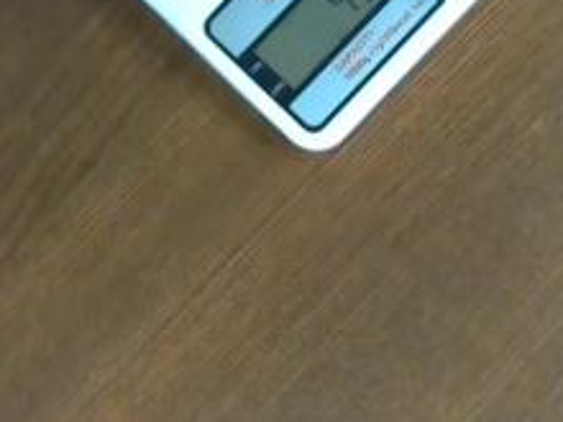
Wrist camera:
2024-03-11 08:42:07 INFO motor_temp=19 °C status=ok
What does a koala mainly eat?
A koala mainly eats eucalyptus leaves.
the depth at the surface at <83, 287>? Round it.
32 centimeters
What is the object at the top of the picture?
It is a digital scale.
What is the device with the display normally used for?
Weighing things
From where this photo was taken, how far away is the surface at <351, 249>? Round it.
31 centimeters
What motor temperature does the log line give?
The log line gives a motor temperature of 19 °C.
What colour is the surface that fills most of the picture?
The surface is brown.
